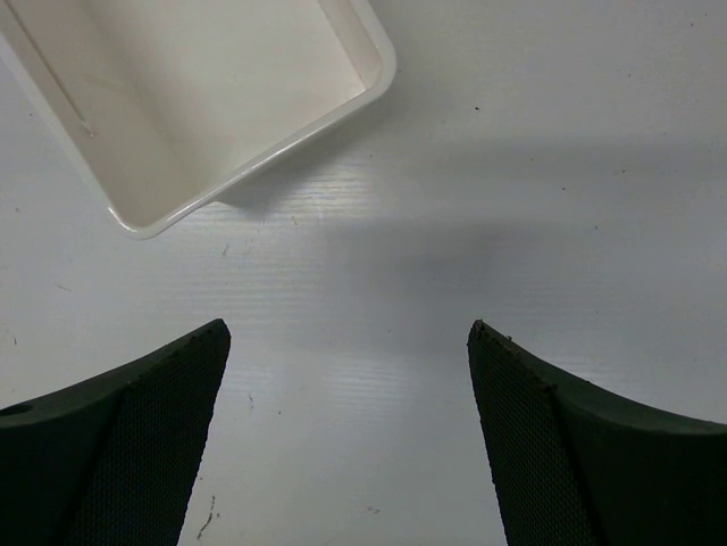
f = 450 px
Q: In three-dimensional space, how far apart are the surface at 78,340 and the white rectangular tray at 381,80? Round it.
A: about 27 cm
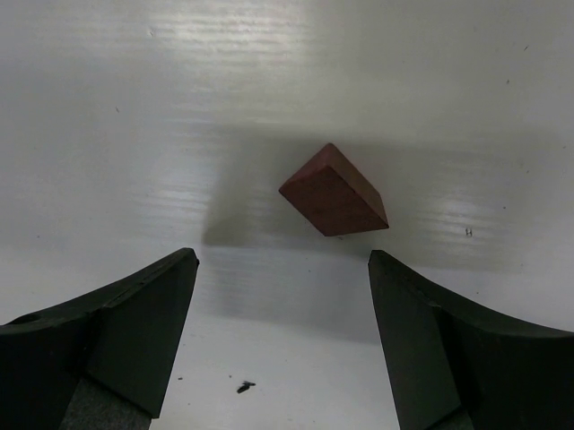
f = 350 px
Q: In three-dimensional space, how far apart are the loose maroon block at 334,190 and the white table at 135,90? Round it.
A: about 8 cm
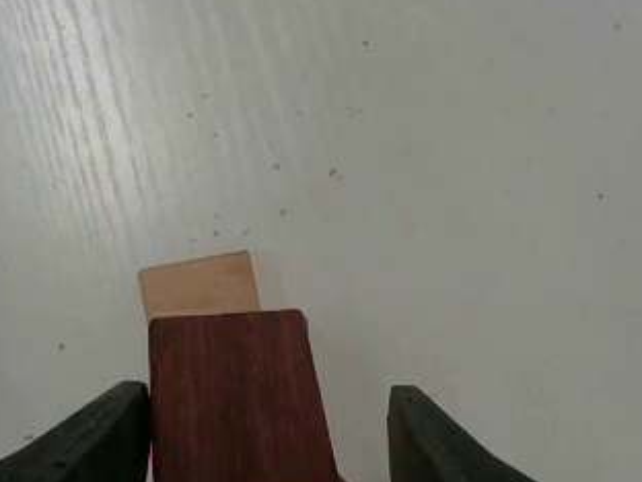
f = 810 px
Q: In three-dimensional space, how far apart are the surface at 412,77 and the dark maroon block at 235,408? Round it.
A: about 13 cm
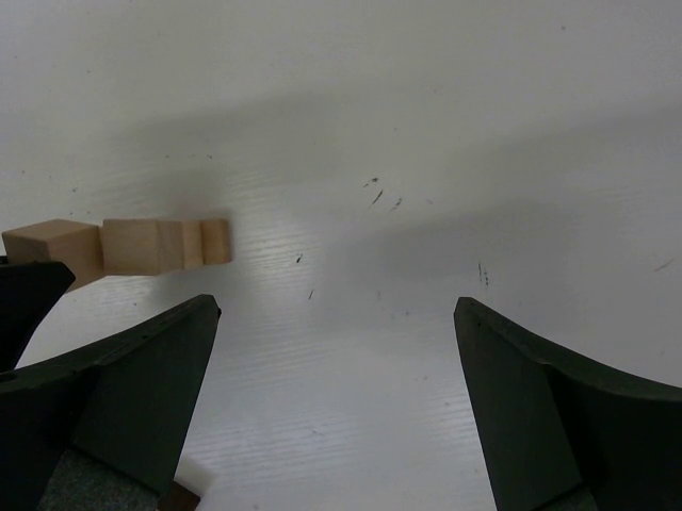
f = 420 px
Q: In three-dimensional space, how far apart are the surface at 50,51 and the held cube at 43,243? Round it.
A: about 17 cm
